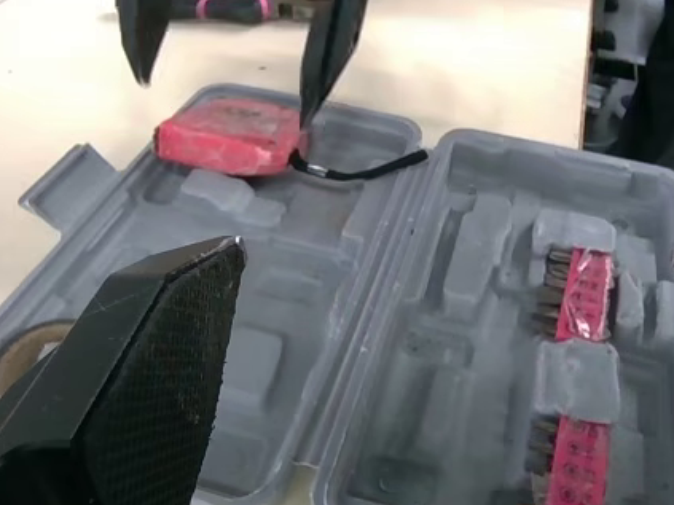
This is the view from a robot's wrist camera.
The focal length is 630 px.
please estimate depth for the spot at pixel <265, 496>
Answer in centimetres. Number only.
19.5

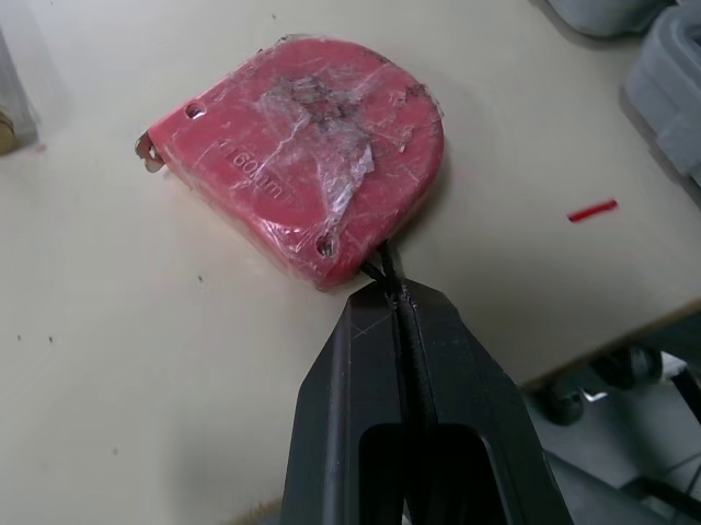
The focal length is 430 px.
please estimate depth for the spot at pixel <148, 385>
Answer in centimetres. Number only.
8.9

